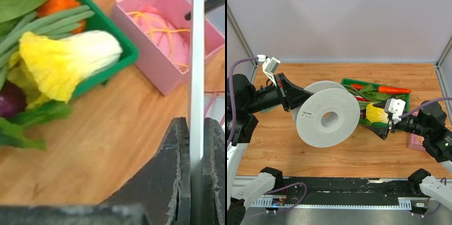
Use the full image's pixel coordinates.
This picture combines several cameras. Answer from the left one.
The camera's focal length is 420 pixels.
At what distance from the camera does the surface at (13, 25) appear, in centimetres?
63.6 centimetres

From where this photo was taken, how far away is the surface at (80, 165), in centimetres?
62.2 centimetres

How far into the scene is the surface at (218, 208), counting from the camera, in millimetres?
72 millimetres

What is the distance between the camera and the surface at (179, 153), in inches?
4.2 inches

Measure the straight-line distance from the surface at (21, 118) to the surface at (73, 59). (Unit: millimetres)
113 millimetres

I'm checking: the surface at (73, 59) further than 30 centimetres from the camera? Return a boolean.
True

